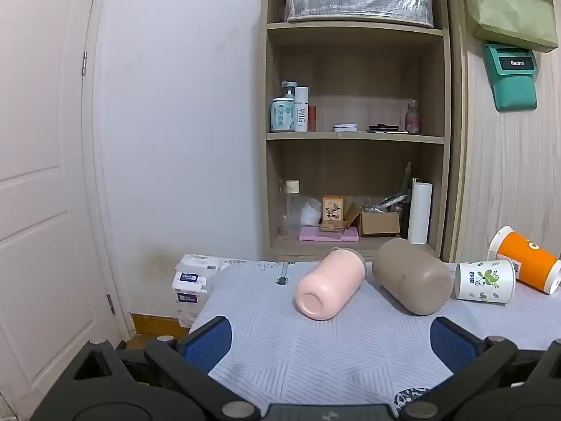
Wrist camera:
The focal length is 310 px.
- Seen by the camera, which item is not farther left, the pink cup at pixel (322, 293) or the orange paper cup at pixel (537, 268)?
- The orange paper cup.
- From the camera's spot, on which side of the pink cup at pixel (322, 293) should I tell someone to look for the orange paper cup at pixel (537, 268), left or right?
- Right.
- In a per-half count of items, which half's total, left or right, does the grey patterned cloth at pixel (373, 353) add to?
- Right.
